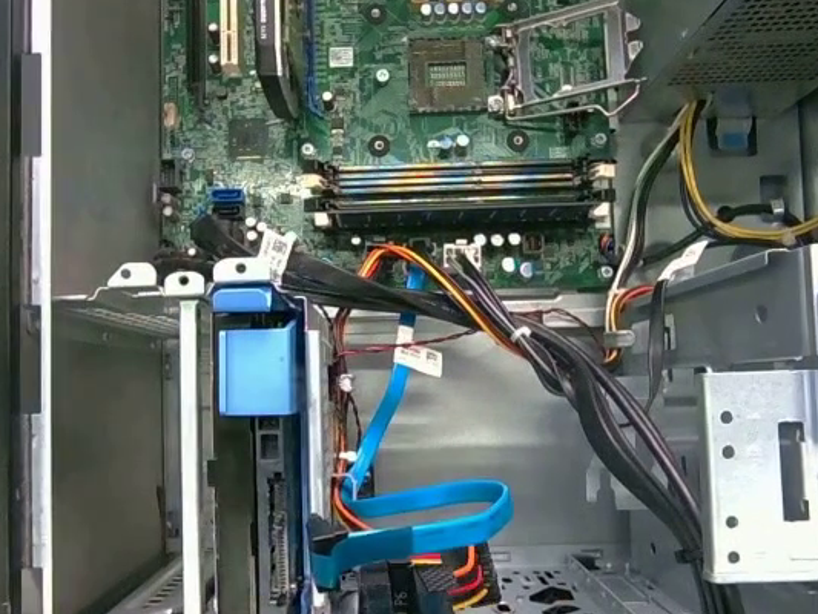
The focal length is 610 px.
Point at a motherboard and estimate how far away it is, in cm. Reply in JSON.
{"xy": [352, 115], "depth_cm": 33.1}
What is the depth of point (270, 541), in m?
0.19
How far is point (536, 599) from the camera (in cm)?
28.1
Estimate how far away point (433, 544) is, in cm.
17.9
